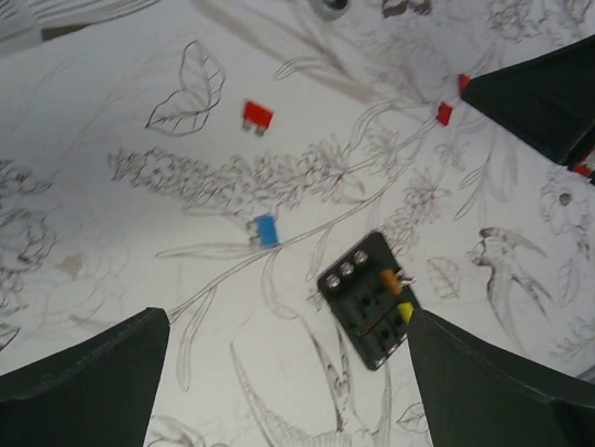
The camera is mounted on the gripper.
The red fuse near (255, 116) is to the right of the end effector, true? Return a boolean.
False
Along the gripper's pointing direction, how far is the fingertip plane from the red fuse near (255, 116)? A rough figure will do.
Around 7 inches
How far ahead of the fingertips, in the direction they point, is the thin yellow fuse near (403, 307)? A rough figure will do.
Around 4 inches
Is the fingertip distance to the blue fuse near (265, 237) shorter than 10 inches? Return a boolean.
True
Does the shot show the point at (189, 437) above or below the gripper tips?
Below
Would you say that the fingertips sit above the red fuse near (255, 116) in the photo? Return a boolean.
False
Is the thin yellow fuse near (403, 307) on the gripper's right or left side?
Right
